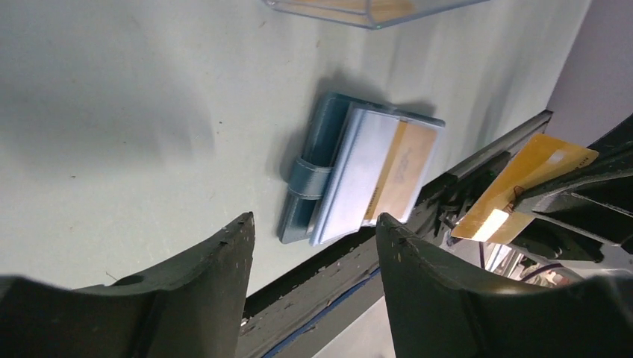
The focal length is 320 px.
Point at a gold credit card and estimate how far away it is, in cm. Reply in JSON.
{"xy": [550, 156], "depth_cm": 18.7}
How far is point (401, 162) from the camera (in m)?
0.26
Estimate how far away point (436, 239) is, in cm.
44.0
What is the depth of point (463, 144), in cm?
37.8
